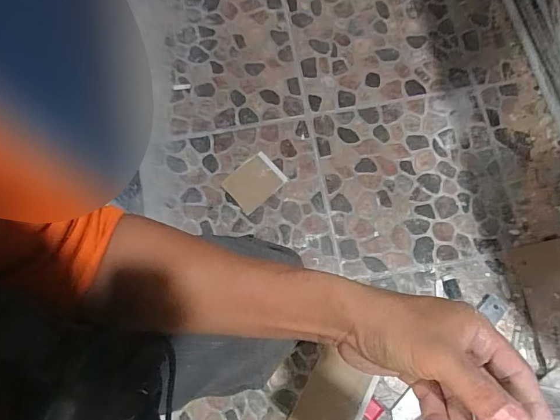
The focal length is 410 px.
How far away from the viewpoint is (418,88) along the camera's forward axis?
84.1 cm

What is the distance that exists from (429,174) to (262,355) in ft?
1.74

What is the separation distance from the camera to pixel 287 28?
88.6cm

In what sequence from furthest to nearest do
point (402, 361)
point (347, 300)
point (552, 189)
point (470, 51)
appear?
point (470, 51) → point (552, 189) → point (347, 300) → point (402, 361)

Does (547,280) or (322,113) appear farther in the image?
(322,113)

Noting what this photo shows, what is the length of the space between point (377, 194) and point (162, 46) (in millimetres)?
534

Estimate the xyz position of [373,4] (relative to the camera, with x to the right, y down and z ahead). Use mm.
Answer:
(196, -430, 913)

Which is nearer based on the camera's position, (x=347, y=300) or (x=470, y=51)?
(x=347, y=300)

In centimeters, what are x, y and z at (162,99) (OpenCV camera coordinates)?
(-23.2, -21.4, 83.5)

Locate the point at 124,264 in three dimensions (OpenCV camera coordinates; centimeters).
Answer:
(-12.0, 4.3, 31.4)

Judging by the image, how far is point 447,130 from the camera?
0.81 metres

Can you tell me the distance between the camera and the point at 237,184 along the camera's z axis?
2.554 ft

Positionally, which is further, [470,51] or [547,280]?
[470,51]

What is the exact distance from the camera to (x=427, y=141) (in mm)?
800

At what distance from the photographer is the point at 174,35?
0.89 metres

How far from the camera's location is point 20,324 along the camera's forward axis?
26.7 cm

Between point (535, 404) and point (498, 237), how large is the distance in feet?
1.77

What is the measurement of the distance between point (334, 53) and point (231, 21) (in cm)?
22.6

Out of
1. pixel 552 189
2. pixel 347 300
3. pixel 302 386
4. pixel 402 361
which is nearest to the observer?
pixel 402 361

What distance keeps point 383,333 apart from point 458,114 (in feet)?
2.21

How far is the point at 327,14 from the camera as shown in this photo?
0.90m

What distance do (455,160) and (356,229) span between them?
0.23 meters

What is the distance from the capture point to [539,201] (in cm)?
75.5
